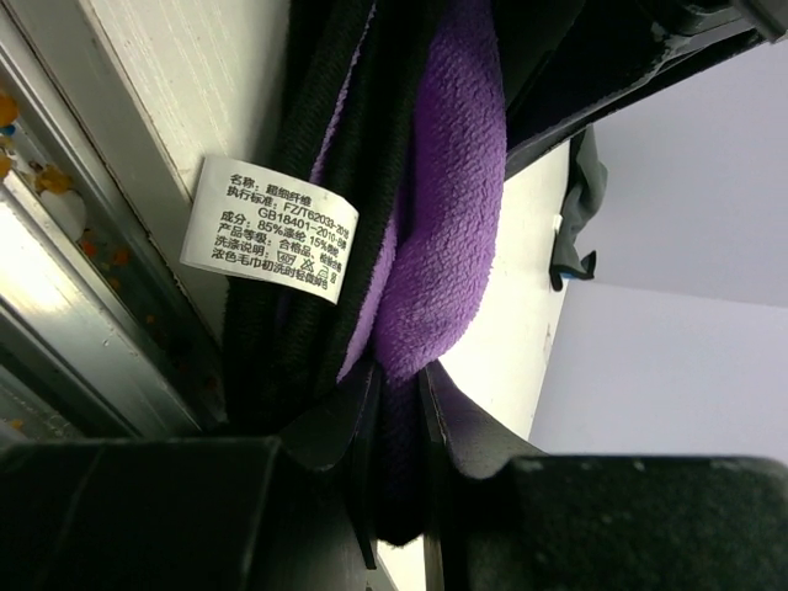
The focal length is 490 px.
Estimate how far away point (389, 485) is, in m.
0.12
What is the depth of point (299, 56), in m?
0.11
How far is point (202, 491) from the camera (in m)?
0.03
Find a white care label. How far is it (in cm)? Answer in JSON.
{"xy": [264, 224], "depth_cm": 9.5}
